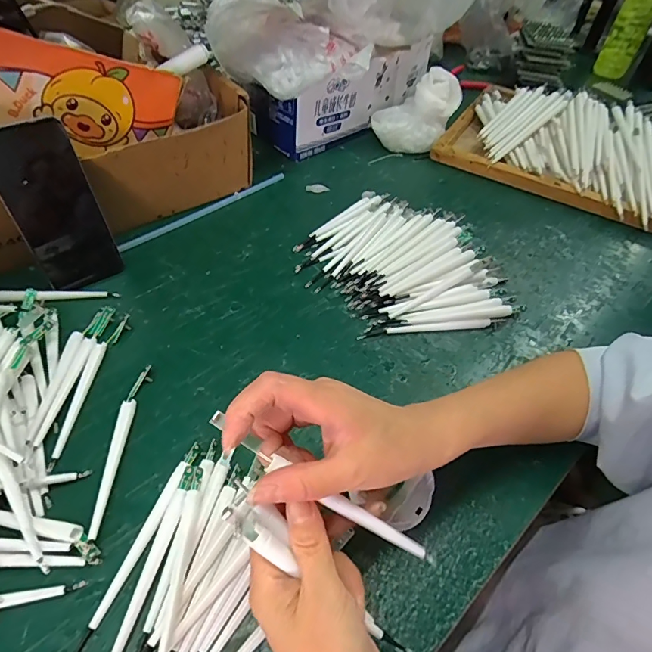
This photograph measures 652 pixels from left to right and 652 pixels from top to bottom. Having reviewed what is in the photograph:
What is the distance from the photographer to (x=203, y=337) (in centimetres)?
43.4

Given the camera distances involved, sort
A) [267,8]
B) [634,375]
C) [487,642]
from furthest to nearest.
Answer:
[267,8], [487,642], [634,375]

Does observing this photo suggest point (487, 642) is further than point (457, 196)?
No

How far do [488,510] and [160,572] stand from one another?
24.8 cm

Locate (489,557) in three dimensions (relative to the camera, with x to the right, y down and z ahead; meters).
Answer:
(0.121, 0.172, 0.317)

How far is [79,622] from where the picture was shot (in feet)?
0.915

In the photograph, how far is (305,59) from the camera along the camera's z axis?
1.752ft

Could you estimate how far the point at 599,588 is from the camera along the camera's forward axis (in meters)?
0.251

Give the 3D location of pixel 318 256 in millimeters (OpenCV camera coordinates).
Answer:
(-9, -84, 521)

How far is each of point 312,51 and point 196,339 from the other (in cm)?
39.5

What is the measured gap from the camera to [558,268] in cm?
53.3

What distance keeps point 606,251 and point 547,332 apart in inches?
7.26

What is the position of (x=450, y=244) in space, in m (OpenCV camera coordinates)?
(0.143, -0.094, 0.493)

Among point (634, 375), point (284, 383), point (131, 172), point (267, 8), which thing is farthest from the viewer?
point (267, 8)

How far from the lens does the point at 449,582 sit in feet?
1.004

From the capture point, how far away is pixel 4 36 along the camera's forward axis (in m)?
0.358

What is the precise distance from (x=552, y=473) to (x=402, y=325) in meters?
0.191

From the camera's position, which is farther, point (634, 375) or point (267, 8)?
point (267, 8)

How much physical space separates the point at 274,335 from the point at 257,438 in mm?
208

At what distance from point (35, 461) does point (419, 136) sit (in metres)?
0.643

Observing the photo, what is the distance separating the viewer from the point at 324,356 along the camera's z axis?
42.9 cm

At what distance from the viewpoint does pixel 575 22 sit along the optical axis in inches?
37.11

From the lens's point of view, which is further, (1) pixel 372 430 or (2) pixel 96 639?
(2) pixel 96 639
